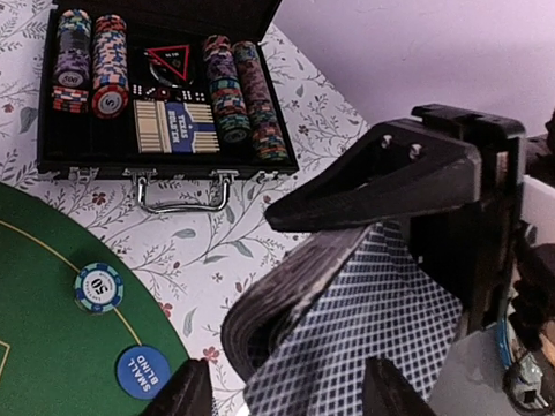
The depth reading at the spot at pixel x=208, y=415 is 9.6cm.
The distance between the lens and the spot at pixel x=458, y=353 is 56.0cm.
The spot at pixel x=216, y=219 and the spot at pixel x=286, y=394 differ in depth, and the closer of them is the spot at pixel x=286, y=394.
